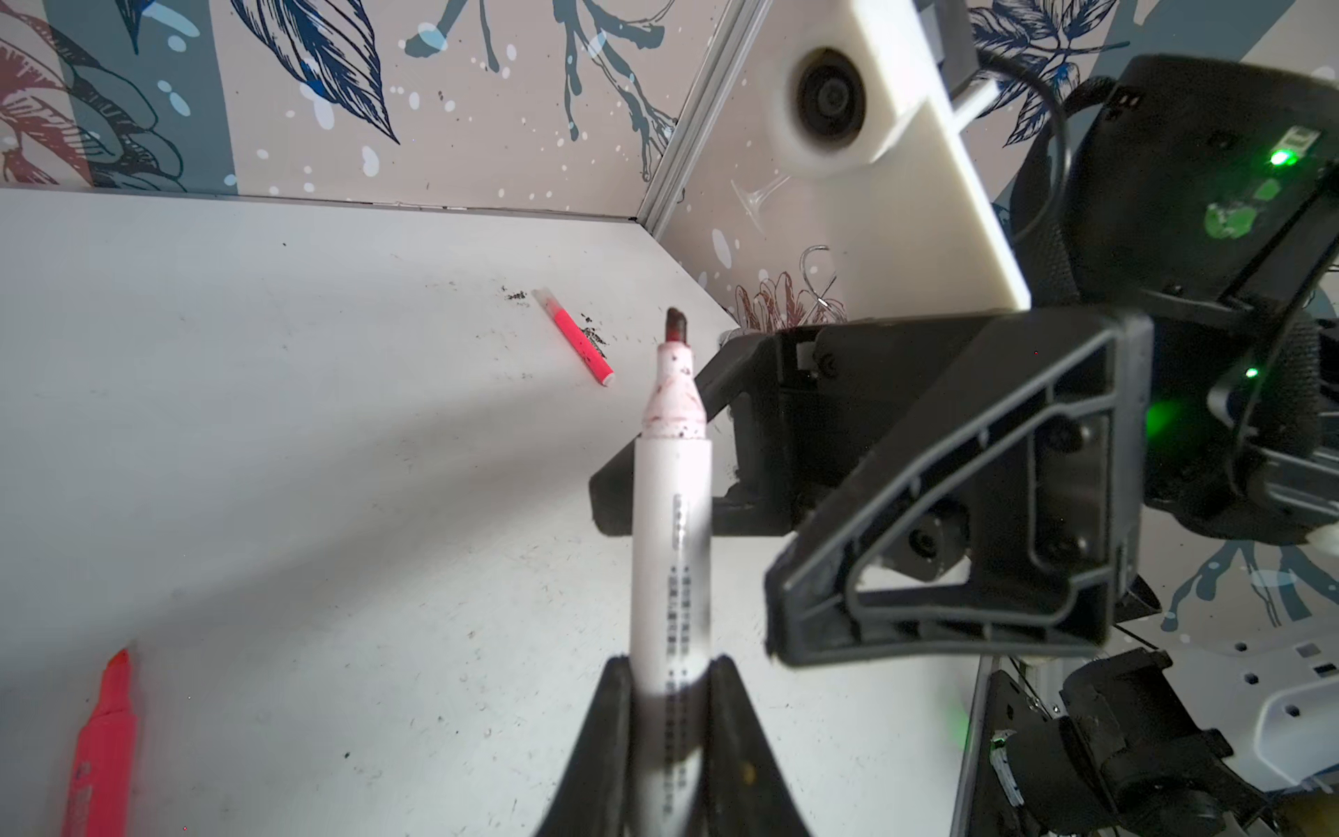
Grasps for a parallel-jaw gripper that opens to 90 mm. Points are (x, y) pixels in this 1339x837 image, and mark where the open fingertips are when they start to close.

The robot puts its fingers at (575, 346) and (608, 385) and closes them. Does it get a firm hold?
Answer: No

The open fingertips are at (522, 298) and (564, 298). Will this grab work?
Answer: No

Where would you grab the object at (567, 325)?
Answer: [[549, 339], [597, 344]]

